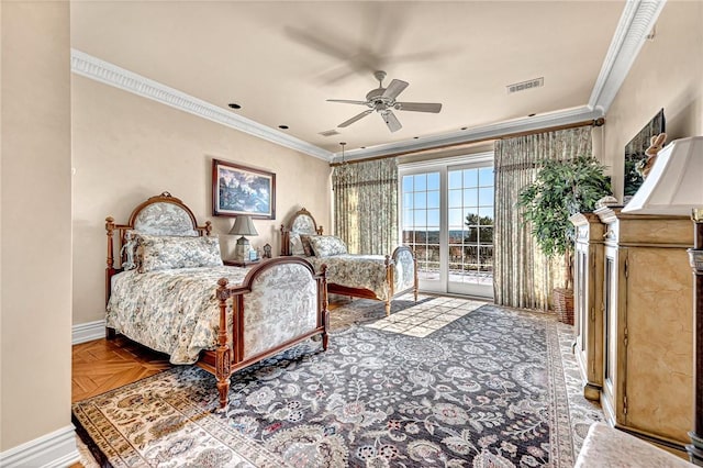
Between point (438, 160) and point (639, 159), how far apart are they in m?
3.32

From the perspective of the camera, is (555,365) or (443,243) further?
(443,243)

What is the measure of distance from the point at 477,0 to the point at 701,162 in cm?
201

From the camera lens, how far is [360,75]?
336cm

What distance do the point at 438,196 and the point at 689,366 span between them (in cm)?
440

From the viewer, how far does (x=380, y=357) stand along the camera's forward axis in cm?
284

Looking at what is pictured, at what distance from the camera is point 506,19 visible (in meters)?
2.46

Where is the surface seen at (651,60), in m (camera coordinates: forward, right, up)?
(2.41, 2.30, 1.32)

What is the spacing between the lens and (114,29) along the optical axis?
263cm

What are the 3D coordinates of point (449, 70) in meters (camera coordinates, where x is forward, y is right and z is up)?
(3.24, 1.01, 1.68)

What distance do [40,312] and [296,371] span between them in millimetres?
1653

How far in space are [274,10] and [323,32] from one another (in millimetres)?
436

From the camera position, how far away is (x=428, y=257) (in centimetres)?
582

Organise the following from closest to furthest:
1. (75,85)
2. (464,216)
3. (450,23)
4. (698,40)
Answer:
(698,40), (450,23), (75,85), (464,216)

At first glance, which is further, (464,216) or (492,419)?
(464,216)

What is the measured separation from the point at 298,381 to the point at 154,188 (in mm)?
2945

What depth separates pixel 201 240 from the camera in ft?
12.3

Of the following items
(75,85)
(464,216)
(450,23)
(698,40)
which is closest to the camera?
(698,40)

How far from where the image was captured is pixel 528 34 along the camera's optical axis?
265cm

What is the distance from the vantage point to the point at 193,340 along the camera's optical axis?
224cm

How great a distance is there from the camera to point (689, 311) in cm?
153

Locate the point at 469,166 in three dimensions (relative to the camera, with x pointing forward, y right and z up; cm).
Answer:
(539, 202, 116)

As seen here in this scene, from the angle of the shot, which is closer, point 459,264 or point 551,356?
point 551,356
